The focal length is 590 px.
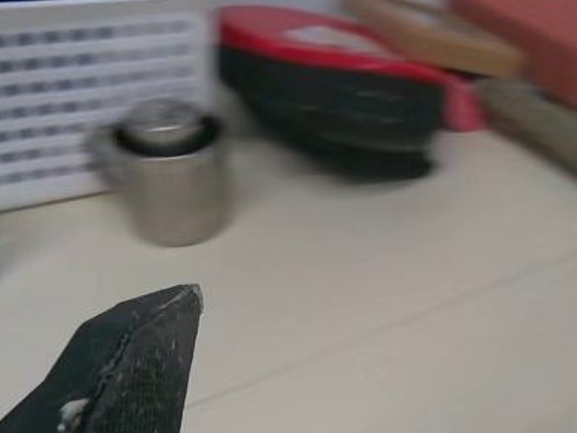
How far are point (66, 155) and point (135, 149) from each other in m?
0.056

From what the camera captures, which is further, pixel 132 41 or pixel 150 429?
pixel 132 41

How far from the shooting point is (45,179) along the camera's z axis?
0.426m

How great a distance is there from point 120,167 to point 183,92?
7.4 centimetres

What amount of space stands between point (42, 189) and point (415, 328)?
0.272 m

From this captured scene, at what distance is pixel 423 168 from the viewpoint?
47.6cm

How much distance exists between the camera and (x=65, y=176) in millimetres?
429

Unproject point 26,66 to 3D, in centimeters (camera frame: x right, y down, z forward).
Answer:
(-15.7, -9.0, 38.1)

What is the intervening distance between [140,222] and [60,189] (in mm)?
71

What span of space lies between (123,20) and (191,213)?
125 mm

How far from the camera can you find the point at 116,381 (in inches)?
2.69

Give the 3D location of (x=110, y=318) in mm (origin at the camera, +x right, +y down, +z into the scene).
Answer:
(-23, 14, 81)

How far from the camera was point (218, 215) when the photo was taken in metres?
0.409

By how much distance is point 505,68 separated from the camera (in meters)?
0.566

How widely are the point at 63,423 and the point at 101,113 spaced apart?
375mm

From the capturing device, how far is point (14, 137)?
402 mm

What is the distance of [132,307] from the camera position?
0.084 meters

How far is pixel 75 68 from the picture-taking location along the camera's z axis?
1.287 ft

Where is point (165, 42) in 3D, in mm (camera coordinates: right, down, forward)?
(-78, -112, 401)
